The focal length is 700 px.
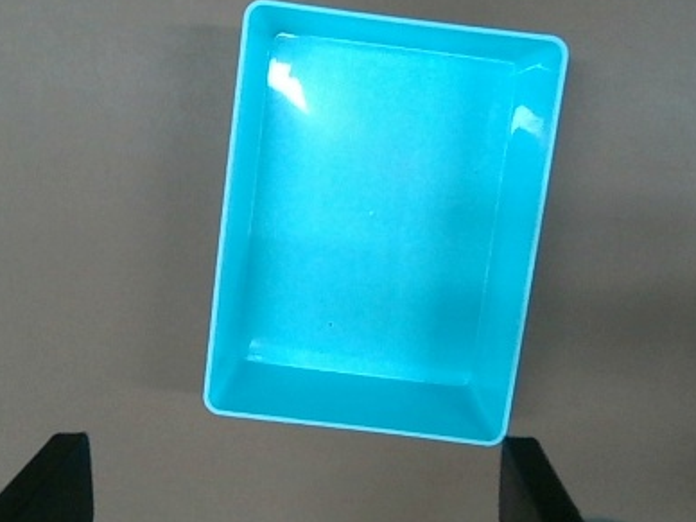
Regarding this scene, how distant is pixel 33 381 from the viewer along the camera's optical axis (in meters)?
0.654

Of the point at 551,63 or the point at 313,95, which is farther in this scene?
the point at 313,95

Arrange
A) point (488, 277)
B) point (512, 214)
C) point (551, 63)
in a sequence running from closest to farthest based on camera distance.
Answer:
1. point (551, 63)
2. point (512, 214)
3. point (488, 277)

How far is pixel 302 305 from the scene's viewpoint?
64.5 cm

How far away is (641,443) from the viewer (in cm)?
67.7

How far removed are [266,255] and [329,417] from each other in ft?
0.513

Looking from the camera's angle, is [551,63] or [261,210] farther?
[261,210]

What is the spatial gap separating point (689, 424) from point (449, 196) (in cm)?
32.1

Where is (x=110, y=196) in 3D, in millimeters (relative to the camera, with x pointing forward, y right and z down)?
(622, -215, -59)

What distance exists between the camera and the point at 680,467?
0.683m

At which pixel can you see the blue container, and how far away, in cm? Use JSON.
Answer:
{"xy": [377, 223], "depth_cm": 63.2}

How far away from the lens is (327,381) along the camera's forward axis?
63.6 cm

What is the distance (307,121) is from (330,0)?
0.107m

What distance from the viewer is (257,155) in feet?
1.992

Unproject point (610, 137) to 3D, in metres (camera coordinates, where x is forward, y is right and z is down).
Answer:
(0.621, 0.236, -0.112)

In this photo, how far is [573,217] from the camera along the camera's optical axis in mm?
634

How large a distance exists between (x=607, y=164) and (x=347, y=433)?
13.62 inches

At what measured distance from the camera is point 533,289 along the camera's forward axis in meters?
0.647
